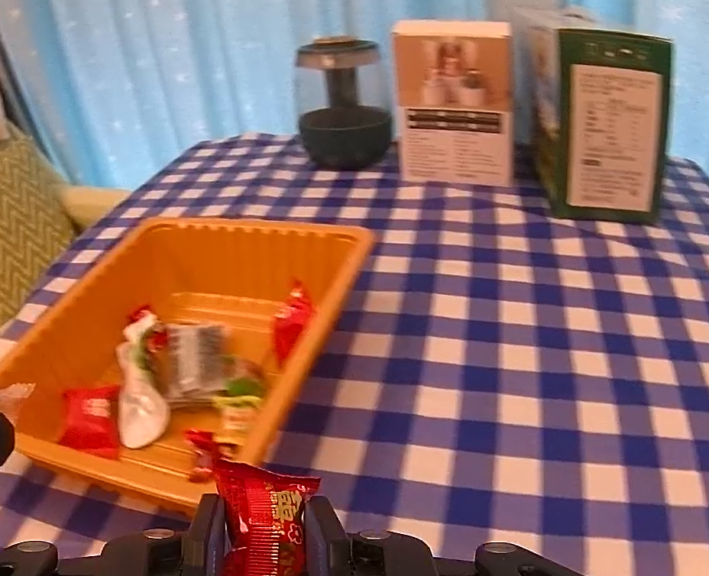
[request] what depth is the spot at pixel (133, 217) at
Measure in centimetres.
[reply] Maybe 65.9 centimetres.
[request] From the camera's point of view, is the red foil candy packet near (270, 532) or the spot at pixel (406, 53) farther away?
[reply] The spot at pixel (406, 53), I'd say.
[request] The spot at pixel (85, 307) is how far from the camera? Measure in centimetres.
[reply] It's about 40.6 centimetres away.
